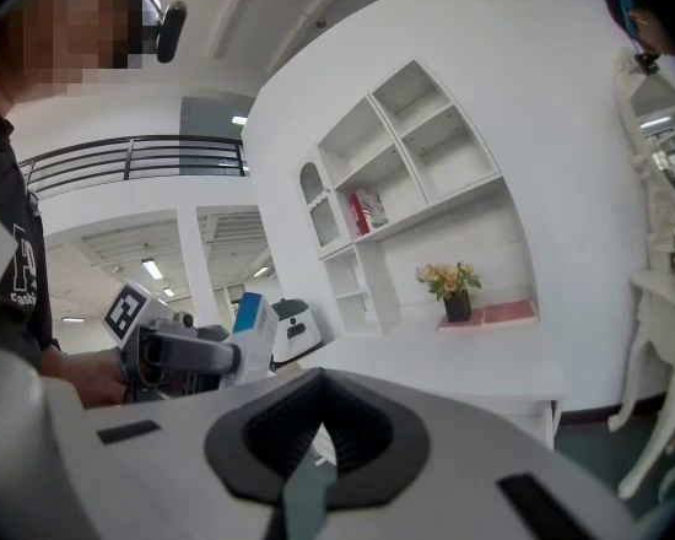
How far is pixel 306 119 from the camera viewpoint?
1.314m

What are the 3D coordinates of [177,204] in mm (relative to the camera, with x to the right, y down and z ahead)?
(-1688, -727, 1547)

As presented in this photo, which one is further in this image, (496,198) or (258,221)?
(258,221)

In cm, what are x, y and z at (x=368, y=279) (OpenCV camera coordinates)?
(16.2, 4.7, 95.4)

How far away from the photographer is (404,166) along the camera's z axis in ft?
2.991

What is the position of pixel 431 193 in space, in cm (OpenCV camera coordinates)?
(38.6, -31.9, 69.9)

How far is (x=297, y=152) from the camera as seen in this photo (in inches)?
57.64

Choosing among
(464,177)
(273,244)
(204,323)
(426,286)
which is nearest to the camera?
(464,177)

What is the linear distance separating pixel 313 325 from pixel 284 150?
1647 millimetres

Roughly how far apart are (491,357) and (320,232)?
3.343 ft

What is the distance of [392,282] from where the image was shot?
1.094 m

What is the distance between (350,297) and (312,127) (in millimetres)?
1357

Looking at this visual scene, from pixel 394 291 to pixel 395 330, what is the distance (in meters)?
0.251

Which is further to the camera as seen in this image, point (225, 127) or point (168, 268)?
point (168, 268)

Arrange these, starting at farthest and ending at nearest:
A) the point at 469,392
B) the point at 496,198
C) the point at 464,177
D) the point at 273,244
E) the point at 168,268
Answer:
the point at 168,268 > the point at 273,244 > the point at 464,177 > the point at 496,198 > the point at 469,392

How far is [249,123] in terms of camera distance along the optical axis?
6.725ft

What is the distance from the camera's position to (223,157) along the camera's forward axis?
2205 millimetres

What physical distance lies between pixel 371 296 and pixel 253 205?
2.007 m

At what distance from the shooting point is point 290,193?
1.646 metres

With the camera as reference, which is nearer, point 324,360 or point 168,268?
point 324,360

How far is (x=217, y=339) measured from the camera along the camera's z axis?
0.972m

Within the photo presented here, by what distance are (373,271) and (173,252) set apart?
3.502 metres

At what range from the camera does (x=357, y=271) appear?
4.193 feet
